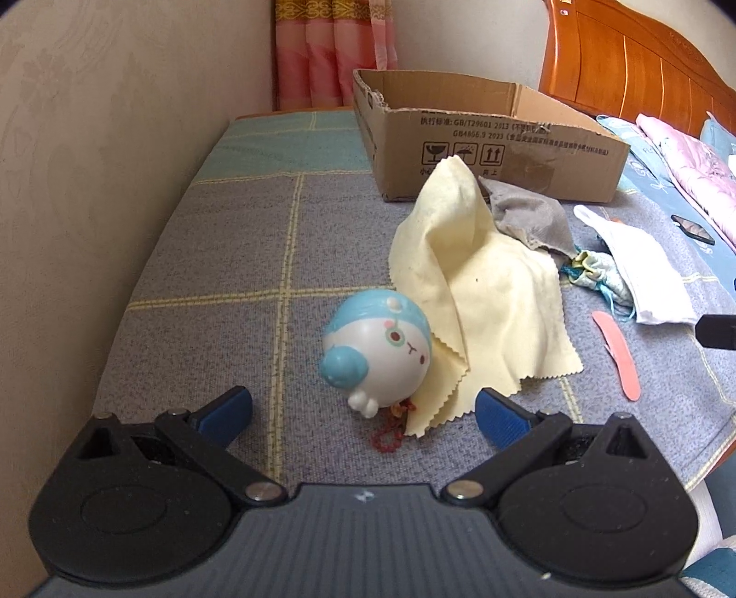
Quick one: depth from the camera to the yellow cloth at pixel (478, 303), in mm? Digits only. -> 178
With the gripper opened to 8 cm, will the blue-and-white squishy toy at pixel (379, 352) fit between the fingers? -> Yes
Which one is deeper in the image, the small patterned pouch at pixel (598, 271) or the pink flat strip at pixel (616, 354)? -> small patterned pouch
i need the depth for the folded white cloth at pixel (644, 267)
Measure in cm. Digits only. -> 19.6
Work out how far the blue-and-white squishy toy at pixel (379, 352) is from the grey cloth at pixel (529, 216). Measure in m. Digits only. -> 0.154
